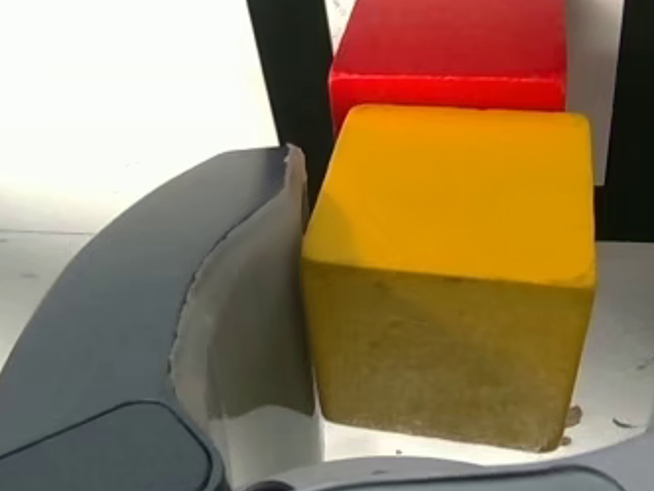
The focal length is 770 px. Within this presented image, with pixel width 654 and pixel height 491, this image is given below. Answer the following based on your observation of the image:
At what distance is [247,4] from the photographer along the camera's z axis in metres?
0.172

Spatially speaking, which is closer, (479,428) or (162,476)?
(162,476)

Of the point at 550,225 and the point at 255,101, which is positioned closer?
the point at 550,225

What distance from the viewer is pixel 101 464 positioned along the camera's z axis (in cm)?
7.0

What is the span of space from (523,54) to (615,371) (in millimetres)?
132

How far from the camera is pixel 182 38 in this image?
0.182m

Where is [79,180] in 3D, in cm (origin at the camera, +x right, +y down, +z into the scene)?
(-7.3, -1.9, 22.3)

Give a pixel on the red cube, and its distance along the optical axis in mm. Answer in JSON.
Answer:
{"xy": [450, 48], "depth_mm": 136}

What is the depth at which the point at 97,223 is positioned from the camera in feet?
0.768

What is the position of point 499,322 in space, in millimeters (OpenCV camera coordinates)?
(23, 10, 106)

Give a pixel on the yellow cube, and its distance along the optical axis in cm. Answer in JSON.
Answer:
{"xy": [459, 255], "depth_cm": 10.5}

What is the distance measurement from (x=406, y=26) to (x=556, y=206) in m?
0.052

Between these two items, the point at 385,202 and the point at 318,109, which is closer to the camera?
the point at 385,202

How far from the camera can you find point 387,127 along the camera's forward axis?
12.8cm

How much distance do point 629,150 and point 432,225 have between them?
0.296ft

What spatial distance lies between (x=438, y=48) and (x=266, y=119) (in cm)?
6.6

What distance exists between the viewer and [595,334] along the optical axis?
223 mm

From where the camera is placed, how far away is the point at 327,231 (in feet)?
0.363

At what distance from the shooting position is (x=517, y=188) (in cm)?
11.2
